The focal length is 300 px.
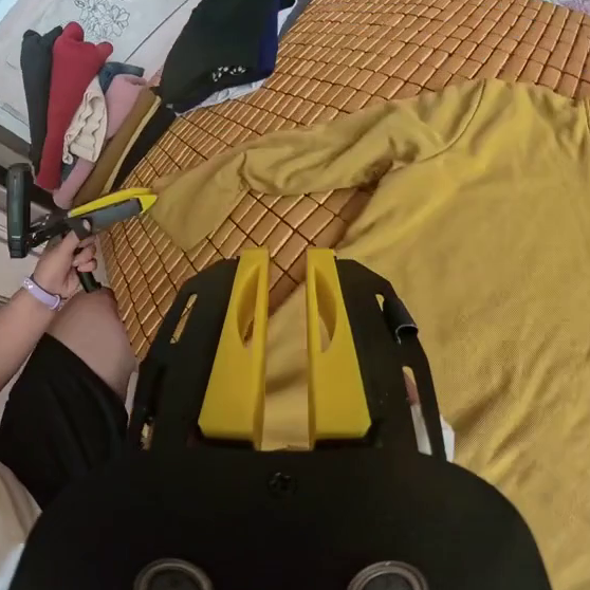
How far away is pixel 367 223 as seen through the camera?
8.62 inches

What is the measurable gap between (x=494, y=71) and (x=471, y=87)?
0.04 m

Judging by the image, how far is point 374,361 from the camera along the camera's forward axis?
7.6 centimetres

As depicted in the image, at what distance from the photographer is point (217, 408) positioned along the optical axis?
6.6cm

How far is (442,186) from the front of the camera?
199 millimetres

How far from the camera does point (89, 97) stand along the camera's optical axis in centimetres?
37.0

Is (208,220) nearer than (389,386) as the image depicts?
No

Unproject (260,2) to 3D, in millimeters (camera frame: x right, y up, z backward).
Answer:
(-53, 462, -323)

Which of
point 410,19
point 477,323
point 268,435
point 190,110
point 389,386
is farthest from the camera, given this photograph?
point 190,110

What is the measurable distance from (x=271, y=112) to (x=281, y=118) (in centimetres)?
2.6

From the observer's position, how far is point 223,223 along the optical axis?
0.29 meters

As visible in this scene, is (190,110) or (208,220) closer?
(208,220)

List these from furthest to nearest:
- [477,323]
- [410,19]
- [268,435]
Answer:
[410,19], [268,435], [477,323]

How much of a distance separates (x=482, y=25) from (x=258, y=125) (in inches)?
11.87

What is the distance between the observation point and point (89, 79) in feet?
1.17

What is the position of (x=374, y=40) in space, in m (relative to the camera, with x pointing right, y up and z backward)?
(0.102, 0.305, -0.268)

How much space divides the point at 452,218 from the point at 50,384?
1.565 ft

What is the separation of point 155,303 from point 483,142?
13.87 inches

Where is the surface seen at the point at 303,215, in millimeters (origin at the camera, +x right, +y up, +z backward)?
(8, 68, -247)

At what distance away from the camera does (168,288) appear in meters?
0.30

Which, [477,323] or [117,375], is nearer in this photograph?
[477,323]

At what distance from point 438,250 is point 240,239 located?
0.17 metres

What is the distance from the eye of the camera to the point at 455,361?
16.9 centimetres
